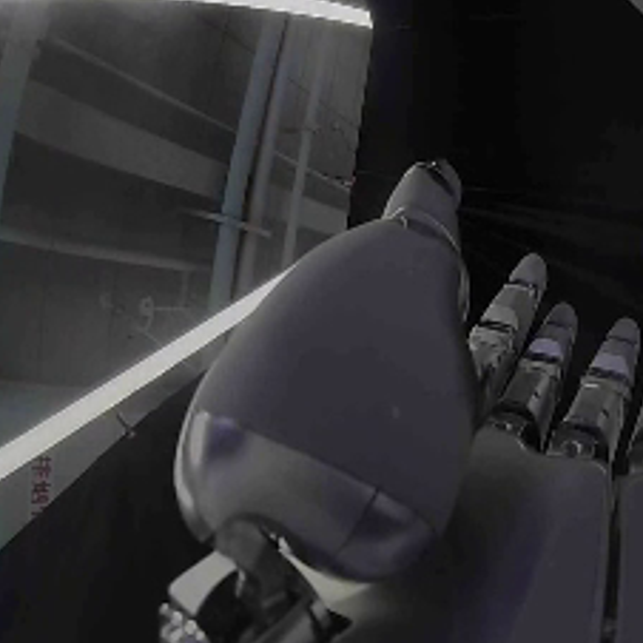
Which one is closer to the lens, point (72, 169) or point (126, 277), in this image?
point (72, 169)
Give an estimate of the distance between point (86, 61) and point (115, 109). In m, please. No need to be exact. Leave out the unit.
0.3
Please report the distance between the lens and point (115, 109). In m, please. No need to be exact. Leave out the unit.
1.9
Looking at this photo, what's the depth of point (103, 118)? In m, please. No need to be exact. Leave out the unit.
1.9
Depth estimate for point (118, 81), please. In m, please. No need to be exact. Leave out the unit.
1.9
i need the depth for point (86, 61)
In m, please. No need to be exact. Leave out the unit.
1.7
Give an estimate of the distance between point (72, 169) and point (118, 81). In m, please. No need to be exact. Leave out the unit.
0.5
